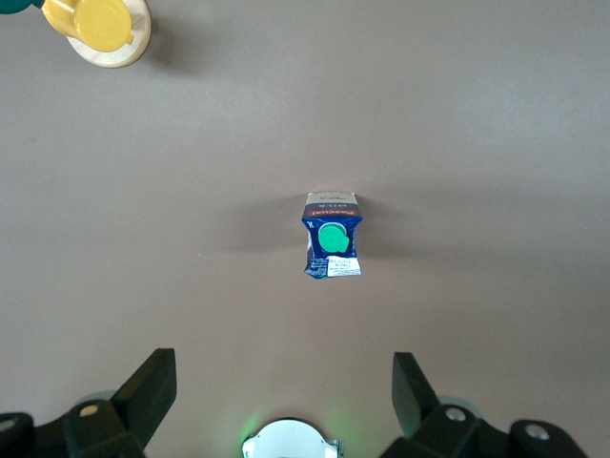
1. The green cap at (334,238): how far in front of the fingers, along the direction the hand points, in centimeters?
25.9
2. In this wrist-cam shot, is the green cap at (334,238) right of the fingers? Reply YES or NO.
YES
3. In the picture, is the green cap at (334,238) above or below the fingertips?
above
